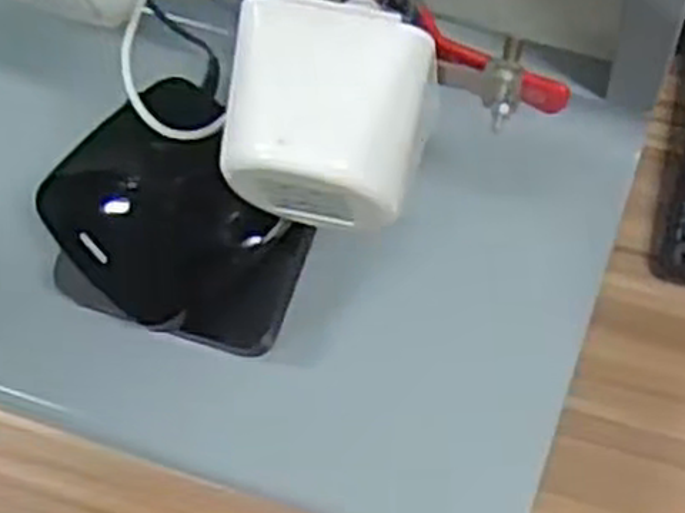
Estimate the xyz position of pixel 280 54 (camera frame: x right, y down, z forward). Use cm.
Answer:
(-2.1, -6.8, 35.6)

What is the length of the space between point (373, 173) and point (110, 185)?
207 millimetres

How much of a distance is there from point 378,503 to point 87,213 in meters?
0.202

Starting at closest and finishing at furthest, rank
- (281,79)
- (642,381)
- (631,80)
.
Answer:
1. (281,79)
2. (631,80)
3. (642,381)

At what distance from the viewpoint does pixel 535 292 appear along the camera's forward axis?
50.3cm

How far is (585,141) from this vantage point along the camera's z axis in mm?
494

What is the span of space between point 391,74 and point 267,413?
0.232 m

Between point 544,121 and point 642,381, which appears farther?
point 642,381

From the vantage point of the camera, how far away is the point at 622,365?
1.811 ft

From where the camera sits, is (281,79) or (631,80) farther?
(631,80)

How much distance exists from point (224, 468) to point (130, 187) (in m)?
0.154

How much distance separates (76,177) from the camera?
518 millimetres

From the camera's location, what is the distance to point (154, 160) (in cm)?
53.4

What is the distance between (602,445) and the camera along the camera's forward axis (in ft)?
1.784

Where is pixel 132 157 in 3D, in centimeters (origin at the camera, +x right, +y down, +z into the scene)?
(-10.5, -4.9, 53.3)

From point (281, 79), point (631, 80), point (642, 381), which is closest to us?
point (281, 79)

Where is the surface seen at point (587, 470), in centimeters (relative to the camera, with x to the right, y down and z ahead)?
(13.1, 11.5, 54.0)

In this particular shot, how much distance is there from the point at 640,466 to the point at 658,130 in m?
0.198

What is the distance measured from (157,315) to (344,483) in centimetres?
12.6

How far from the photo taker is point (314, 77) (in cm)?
35.0

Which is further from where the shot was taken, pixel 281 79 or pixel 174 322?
pixel 174 322

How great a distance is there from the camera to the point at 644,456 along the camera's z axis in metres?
0.543

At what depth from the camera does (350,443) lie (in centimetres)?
52.1
